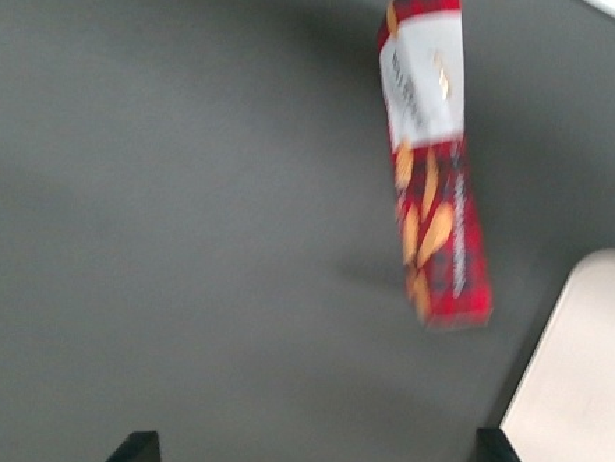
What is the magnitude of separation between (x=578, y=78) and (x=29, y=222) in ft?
1.509

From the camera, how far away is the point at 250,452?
467 millimetres

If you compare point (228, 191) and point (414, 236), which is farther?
point (228, 191)

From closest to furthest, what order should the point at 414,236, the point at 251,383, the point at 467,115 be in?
the point at 414,236 < the point at 467,115 < the point at 251,383

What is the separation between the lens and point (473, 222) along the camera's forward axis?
1.165ft

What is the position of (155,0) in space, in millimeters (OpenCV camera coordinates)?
(-117, -179, 442)

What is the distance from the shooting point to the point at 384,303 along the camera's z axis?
1.472 feet

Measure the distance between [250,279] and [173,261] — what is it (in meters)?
0.065

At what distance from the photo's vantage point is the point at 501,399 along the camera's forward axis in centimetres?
44.8

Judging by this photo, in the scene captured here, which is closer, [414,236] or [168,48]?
[414,236]

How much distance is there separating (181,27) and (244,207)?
0.148 metres

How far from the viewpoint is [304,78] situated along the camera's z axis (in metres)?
0.439

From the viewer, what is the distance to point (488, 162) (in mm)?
433

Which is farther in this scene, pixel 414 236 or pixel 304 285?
pixel 304 285

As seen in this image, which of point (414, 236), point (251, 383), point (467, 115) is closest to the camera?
point (414, 236)

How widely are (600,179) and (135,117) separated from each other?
0.380 meters

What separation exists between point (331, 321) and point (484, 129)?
20.2 cm

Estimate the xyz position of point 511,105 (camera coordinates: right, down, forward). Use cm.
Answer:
(16.4, -10.1, 42.9)

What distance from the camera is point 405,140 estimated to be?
1.201 ft

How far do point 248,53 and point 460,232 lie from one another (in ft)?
0.728

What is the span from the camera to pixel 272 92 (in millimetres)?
441

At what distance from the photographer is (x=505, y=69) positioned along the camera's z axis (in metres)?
0.427

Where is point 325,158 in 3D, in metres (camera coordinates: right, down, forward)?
(0.015, -0.058, 0.443)
